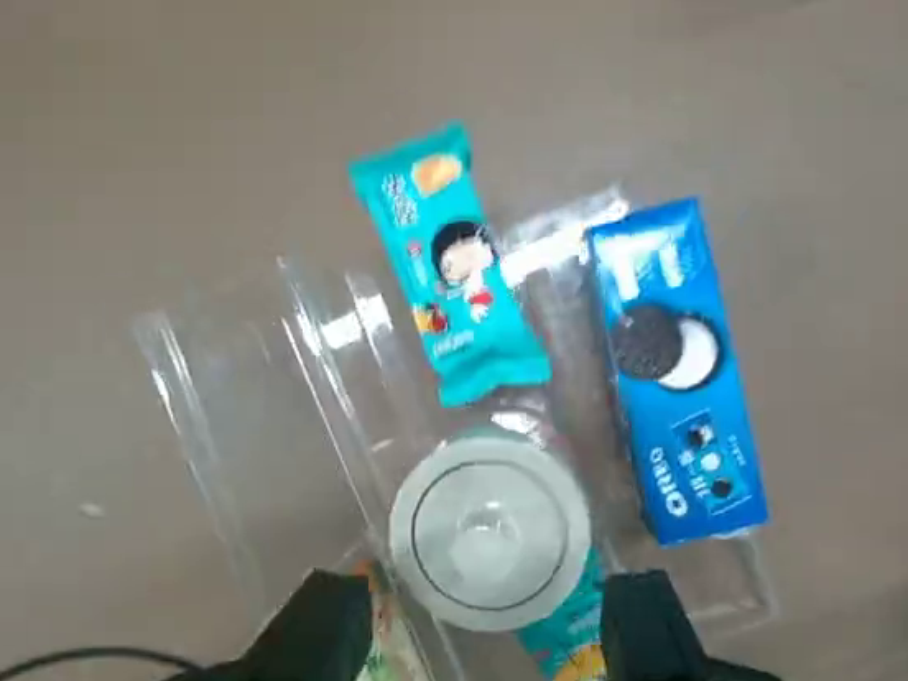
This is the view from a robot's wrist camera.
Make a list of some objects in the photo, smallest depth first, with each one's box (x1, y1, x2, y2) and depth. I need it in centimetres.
white round plastic container: [390, 426, 591, 632], 24.6 cm
teal snack packet: [350, 125, 551, 406], 28.8 cm
blue Oreo cookie box: [586, 199, 768, 544], 33.1 cm

